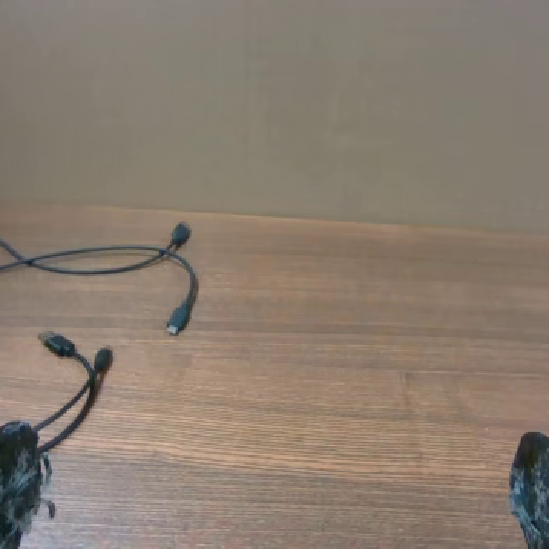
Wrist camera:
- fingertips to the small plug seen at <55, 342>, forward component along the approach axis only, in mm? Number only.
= 251
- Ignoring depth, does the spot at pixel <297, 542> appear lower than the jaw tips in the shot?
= yes
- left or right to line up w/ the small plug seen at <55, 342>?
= left
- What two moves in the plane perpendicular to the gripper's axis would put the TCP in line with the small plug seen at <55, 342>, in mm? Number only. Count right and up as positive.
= [-175, -142]
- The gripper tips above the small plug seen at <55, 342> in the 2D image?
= no
